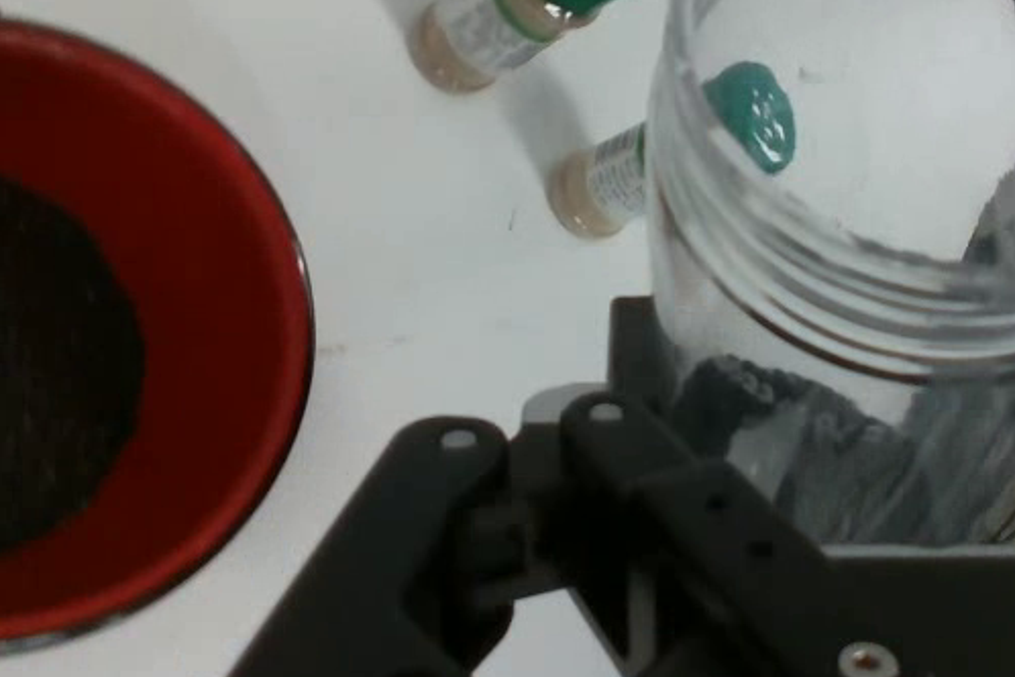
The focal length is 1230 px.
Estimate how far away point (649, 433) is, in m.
0.138
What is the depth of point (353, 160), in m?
0.438
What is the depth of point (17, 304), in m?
0.336
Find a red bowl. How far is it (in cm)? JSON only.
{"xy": [217, 398], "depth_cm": 34.4}
